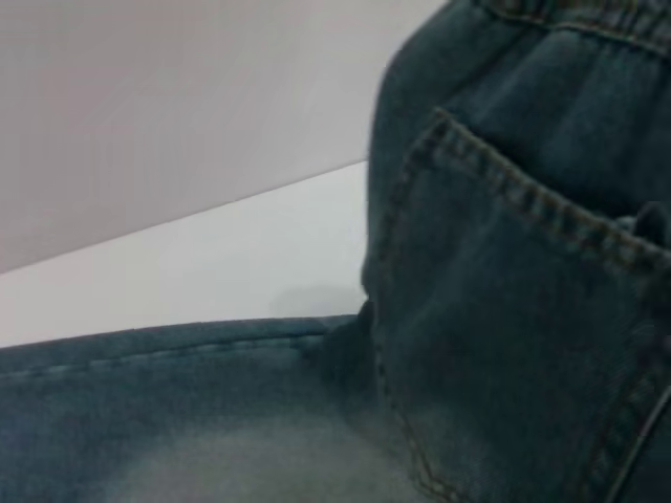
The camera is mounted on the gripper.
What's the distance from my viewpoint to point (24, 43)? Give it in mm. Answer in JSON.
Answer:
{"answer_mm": 289}
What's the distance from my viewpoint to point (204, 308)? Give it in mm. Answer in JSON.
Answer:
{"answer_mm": 335}
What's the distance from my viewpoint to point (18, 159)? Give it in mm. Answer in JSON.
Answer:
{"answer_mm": 315}
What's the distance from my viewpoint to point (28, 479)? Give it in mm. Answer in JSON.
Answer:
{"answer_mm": 233}
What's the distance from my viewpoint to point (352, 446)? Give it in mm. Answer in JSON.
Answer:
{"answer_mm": 265}
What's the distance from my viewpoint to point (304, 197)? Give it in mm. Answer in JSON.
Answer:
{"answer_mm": 457}
